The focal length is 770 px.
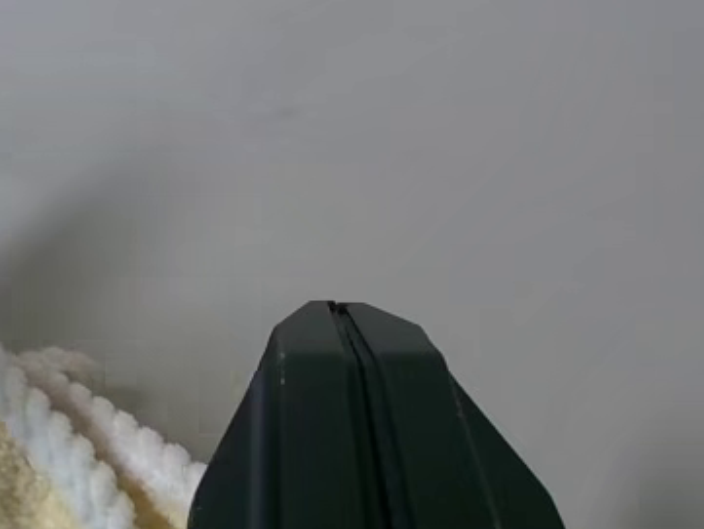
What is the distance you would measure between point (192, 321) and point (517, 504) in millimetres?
133

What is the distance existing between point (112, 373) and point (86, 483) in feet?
0.126

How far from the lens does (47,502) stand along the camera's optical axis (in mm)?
142

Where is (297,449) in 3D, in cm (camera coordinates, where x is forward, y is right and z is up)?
(6.4, -0.5, -1.5)

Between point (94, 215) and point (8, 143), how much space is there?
0.222 feet

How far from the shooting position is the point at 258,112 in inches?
9.89

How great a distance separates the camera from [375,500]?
2.52 inches

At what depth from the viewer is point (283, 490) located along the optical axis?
6.1 cm

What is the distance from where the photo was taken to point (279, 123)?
244 mm

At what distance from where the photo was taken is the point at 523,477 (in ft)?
0.225

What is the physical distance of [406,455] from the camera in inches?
2.60

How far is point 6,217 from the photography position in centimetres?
23.3

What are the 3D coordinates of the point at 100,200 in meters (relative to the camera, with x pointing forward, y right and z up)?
(0.231, -0.078, 0.020)

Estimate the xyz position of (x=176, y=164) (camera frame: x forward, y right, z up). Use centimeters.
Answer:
(23.8, -5.5, 3.1)

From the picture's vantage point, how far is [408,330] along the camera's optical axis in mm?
84
